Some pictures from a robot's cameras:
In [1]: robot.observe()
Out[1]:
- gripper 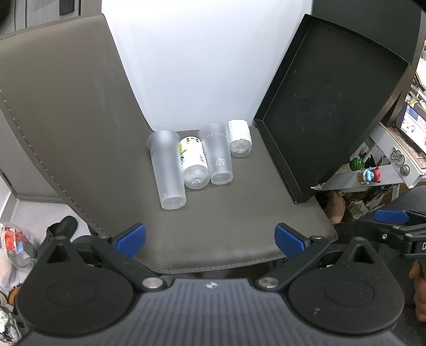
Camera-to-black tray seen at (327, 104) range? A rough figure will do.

338 mm

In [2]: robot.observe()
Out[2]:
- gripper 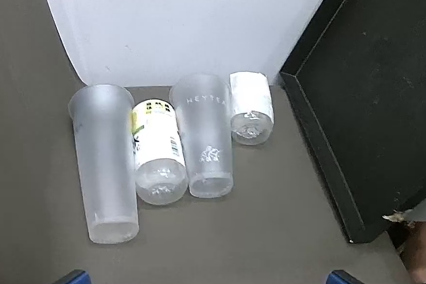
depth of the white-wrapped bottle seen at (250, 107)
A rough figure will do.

443 mm

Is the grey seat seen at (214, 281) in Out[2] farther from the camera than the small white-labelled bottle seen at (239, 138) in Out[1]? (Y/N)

N

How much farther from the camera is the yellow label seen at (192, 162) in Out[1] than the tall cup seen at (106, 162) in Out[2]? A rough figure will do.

60 mm

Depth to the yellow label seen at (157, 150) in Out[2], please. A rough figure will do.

388 mm

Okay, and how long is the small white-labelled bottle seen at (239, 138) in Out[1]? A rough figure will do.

101 mm

